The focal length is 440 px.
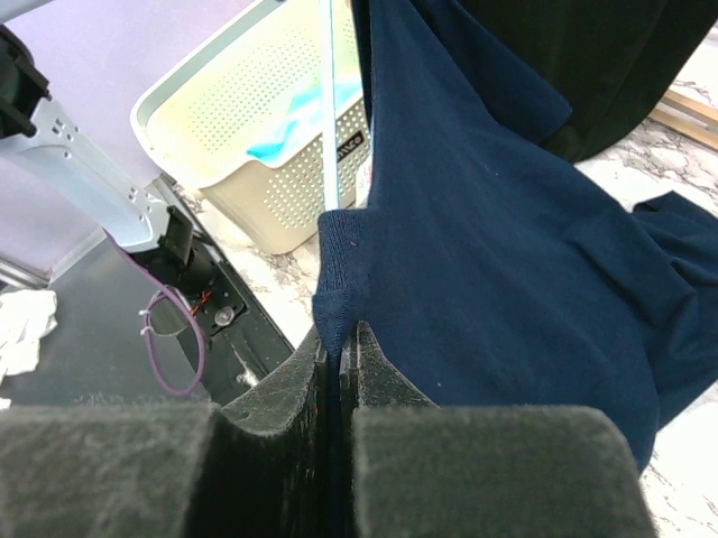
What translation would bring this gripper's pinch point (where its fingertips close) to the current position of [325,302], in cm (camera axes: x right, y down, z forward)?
(-0.3, -0.9, -2.3)

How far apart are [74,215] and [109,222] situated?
1.210 ft

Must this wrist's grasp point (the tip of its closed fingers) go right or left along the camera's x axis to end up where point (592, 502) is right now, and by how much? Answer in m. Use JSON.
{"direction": "right", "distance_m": 0.023}

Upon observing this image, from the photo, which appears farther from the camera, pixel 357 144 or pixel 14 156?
pixel 357 144

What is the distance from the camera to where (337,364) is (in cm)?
10.8

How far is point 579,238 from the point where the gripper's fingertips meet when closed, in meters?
0.34

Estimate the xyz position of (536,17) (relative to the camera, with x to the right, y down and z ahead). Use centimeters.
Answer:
(16.6, -23.9, 41.2)

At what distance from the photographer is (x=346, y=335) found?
122 millimetres

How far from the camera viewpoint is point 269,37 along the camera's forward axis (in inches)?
27.35

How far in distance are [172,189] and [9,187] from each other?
247mm

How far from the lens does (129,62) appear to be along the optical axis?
2.301ft

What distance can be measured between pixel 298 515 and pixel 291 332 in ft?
1.80

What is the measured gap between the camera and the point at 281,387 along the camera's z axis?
0.286ft

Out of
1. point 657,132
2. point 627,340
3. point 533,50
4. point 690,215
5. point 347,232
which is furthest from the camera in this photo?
point 657,132

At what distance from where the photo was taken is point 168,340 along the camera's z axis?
65.9 centimetres

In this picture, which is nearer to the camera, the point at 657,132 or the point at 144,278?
the point at 657,132

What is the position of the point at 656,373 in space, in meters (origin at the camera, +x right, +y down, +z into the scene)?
(0.274, 0.095, 0.404)

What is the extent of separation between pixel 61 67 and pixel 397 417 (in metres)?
0.83

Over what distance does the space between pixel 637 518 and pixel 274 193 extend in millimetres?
553

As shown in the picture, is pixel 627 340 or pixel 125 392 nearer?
pixel 627 340

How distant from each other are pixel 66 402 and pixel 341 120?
585 mm

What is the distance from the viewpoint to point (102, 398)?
646 millimetres

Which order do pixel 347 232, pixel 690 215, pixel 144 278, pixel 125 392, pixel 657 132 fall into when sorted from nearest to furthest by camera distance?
pixel 347 232 < pixel 690 215 < pixel 657 132 < pixel 125 392 < pixel 144 278

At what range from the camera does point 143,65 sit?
71.6 centimetres

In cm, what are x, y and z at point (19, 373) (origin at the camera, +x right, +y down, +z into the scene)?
(-56.5, 17.0, 72.1)

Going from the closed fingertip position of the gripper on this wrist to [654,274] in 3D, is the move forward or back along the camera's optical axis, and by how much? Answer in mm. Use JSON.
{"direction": "forward", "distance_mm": 263}

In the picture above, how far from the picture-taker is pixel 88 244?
2.695ft
